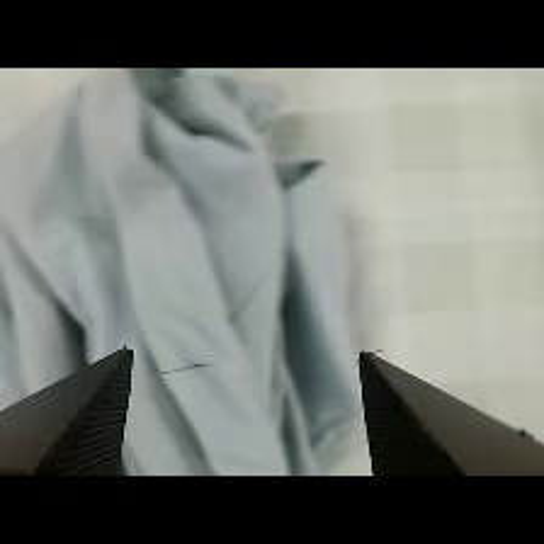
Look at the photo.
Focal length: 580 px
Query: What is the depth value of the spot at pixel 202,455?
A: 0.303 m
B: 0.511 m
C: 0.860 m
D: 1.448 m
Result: A
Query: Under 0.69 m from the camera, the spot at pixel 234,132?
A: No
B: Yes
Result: B
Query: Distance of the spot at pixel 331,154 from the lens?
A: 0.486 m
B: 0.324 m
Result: B
